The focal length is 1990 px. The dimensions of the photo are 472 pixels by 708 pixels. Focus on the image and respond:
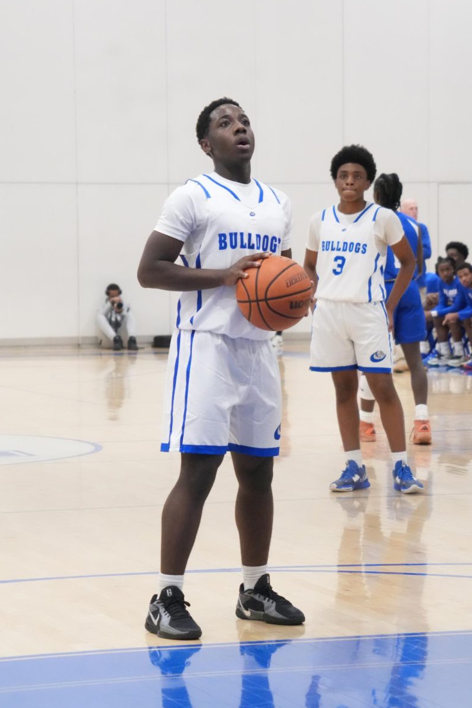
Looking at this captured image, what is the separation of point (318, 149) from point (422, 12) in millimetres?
3027

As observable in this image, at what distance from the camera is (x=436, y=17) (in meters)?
34.7

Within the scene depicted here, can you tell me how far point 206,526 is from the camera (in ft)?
32.4

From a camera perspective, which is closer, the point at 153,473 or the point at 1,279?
the point at 153,473

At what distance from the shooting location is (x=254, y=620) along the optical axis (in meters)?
7.21

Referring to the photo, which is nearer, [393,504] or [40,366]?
[393,504]

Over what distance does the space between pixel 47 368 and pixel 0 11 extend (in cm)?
800

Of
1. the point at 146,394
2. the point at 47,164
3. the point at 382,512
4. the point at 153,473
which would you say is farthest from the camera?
the point at 47,164

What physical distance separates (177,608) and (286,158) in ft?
90.5

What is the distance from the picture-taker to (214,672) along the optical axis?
6127mm

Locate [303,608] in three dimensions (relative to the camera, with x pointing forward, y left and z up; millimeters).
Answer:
(7401, -250, -946)

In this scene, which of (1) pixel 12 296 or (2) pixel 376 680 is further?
(1) pixel 12 296

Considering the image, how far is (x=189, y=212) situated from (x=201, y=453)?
2.71ft

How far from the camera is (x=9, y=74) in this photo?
31610 mm

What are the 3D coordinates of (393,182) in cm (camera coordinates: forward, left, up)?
(1267, -100, 109)

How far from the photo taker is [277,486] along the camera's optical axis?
11710 mm

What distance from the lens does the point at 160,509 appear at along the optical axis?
1052 centimetres

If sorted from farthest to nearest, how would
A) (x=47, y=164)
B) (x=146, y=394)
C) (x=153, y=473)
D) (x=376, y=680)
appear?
(x=47, y=164) > (x=146, y=394) > (x=153, y=473) > (x=376, y=680)

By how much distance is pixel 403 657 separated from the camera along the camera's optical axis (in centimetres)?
635

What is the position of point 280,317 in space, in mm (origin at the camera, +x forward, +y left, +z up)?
(6767, -153, 124)

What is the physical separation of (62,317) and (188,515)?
25.9 metres

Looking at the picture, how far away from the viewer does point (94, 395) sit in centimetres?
1998

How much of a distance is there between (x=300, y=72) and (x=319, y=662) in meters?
28.1
